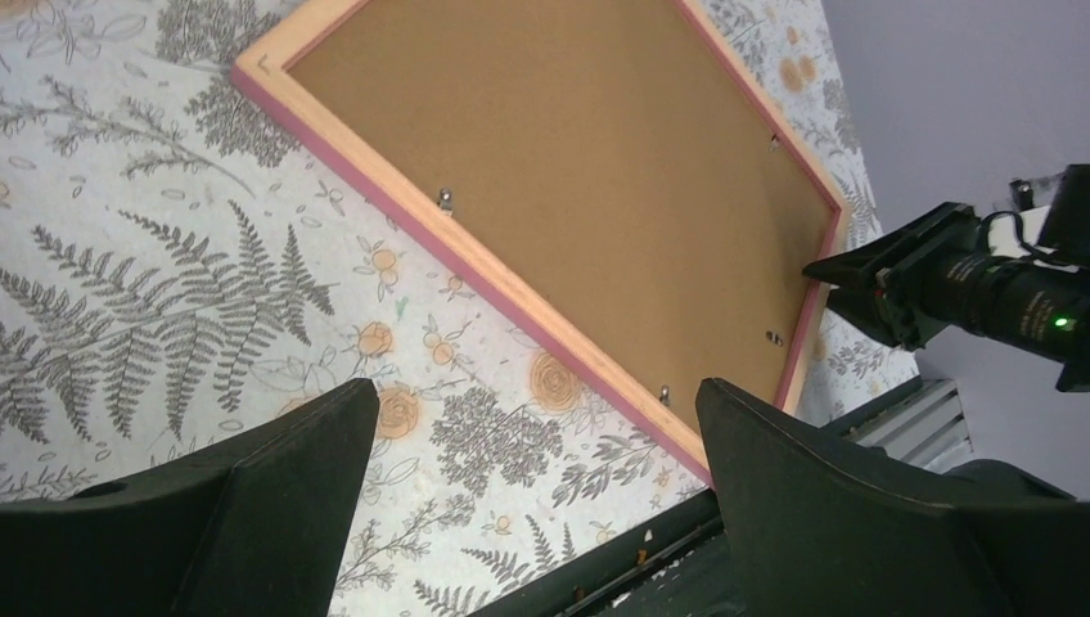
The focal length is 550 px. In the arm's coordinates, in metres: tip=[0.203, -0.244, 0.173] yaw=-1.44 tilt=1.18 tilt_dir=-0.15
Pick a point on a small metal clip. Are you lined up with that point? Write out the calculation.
Small metal clip: at (444, 202)
Going straight down, the gripper lands at: (362, 408)
Gap right in the image ≈ 0.035 m
Gap up in the image ≈ 0.117 m
Image right, in the arm's axes = (cos(yaw), sin(yaw)) = (cos(-1.44), sin(-1.44)) = (0.130, -0.991)
Image up, in the arm's axes = (-sin(yaw), cos(yaw)) = (0.991, 0.130)
Move = gap right × image right + gap up × image up = 0.035 × (0.130, -0.991) + 0.117 × (0.991, 0.130) = (0.120, -0.019) m
New position = tip + move = (0.203, -0.244) + (0.120, -0.019) = (0.323, -0.263) m
Length of the move = √(0.120² + (-0.019)²) = 0.121 m
Lined up (within 0.02 m)? 0.121 ≥ 0.02, so no
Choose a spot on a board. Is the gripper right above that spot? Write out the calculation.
Board: at (580, 109)
Going straight down, the gripper lands at: (362, 408)
Gap right in the image ≈ 0.132 m
Gap up in the image ≈ 0.212 m
Image right, in the arm's axes = (cos(yaw), sin(yaw)) = (cos(-1.44), sin(-1.44)) = (0.130, -0.991)
Image up, in the arm's axes = (-sin(yaw), cos(yaw)) = (0.991, 0.130)
Move = gap right × image right + gap up × image up = 0.132 × (0.130, -0.991) + 0.212 × (0.991, 0.130) = (0.227, -0.103) m
New position = tip + move = (0.203, -0.244) + (0.227, -0.103) = (0.430, -0.347) m
Length of the move = √(0.227² + (-0.103)²) = 0.249 m
Lined up (within 0.02 m)? 0.249 ≥ 0.02, so no
